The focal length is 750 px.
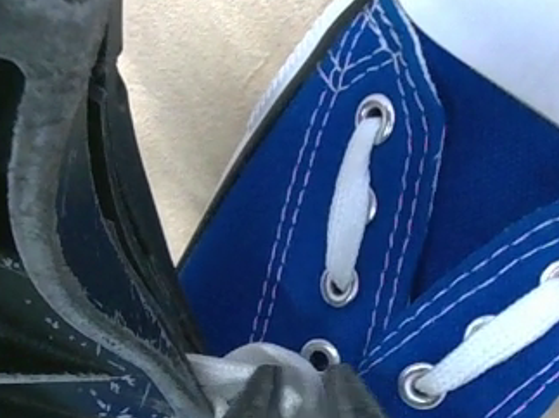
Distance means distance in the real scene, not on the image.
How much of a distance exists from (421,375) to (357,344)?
0.015 m

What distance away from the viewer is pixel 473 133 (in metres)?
0.137

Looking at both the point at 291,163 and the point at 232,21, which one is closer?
the point at 291,163

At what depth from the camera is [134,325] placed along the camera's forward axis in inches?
4.40

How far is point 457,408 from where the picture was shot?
137mm

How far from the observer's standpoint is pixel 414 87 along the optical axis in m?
0.142

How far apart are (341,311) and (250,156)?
40 mm

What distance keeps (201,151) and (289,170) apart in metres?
0.050

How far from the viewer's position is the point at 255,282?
0.527 feet

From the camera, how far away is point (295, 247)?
0.509ft

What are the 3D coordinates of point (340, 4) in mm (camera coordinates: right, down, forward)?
(13, -41, 159)

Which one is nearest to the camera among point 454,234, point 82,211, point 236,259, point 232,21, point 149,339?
point 82,211

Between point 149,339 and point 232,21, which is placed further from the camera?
point 232,21

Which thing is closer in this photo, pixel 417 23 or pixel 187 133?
pixel 417 23

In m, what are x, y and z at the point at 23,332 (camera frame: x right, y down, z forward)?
(-0.040, 0.020, 0.118)

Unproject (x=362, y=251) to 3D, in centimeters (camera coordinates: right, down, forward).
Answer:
(1.6, 0.8, 14.7)

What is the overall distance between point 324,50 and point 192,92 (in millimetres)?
56

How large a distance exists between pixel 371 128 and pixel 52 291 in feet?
0.253

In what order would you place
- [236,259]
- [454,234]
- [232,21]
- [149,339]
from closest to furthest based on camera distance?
[149,339] < [454,234] < [236,259] < [232,21]

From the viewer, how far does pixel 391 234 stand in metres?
0.144

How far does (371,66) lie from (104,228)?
67 millimetres

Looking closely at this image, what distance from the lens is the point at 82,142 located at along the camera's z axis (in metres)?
0.089

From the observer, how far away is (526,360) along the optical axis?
0.438 feet
